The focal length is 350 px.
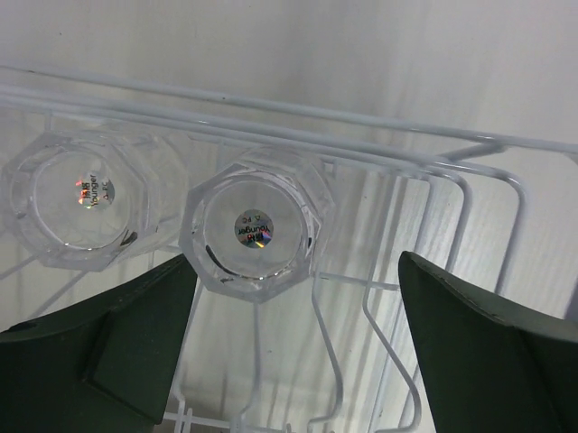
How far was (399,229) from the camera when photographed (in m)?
0.207

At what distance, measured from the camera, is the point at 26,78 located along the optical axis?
0.200 m

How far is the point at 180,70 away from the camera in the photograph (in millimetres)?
194

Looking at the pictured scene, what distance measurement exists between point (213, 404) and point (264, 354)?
53 mm

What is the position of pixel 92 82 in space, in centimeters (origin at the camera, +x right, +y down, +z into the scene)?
(-11.4, -7.6, 19.8)

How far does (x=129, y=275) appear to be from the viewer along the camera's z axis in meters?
0.224

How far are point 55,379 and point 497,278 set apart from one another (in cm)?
22.1

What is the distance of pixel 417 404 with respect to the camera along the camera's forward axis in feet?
0.764

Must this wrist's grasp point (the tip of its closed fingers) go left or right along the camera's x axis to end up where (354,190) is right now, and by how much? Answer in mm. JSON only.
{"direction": "right", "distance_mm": 34}

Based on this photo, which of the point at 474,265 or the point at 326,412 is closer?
the point at 474,265

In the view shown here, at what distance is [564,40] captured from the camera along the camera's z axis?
0.592 feet

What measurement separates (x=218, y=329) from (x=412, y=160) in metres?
0.159

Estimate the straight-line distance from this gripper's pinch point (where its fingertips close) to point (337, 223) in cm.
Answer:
6.7

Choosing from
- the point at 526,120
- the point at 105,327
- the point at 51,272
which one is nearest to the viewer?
the point at 105,327

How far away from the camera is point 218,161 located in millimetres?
205

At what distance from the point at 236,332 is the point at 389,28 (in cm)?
20.0

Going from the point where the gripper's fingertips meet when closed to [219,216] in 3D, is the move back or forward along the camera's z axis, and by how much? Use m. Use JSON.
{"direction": "back", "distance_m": 0.035}

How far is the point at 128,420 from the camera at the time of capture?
0.094 meters

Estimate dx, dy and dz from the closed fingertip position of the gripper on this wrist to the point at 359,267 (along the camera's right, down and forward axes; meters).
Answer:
(0.039, 0.011, 0.065)

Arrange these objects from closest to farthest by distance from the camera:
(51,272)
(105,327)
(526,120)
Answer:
(105,327)
(526,120)
(51,272)

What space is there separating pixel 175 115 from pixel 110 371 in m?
0.151

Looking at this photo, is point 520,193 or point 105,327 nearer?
point 105,327

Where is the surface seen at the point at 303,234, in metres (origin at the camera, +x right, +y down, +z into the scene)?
(0.003, 0.006, 0.115)

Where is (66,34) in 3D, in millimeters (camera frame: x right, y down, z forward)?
(-126, -101, 193)

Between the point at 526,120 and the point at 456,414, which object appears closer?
the point at 456,414

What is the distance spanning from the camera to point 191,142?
20.3cm

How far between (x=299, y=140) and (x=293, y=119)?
0.012 metres
